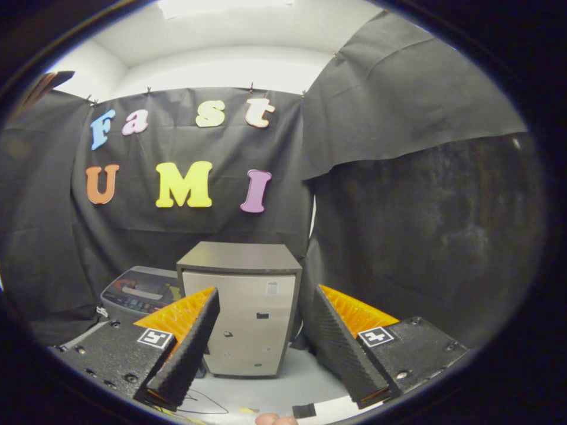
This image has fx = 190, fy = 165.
Relative to the camera, the surface at (x=289, y=245) sits at a depth of 1.20 m.
The estimated depth of the surface at (x=205, y=110) from the camera is 0.98 m.
The distance between the lens and the surface at (x=281, y=218) is 1.19 m.
As far as I can tell, the surface at (x=403, y=244) is 0.50 m from the camera.
Of the surface at (x=299, y=349) and the surface at (x=147, y=291), the one with the larger depth is the surface at (x=299, y=349).
The surface at (x=306, y=333) sits 1.17 m from the camera.
